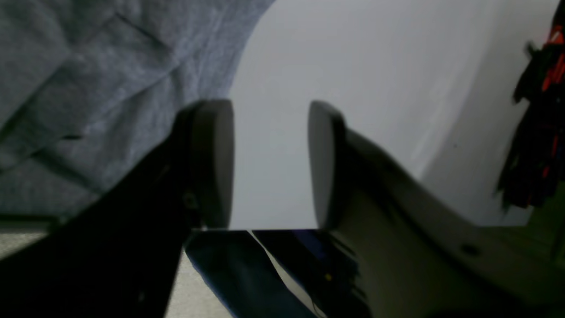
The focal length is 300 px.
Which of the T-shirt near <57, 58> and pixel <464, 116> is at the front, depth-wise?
the T-shirt near <57, 58>
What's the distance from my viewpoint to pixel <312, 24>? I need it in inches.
8.6 in
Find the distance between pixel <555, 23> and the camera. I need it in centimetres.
50.6 cm
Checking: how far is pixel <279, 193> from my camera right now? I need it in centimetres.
25.4 cm
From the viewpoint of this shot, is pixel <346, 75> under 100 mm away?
no
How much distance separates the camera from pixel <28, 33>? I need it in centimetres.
12.1 cm
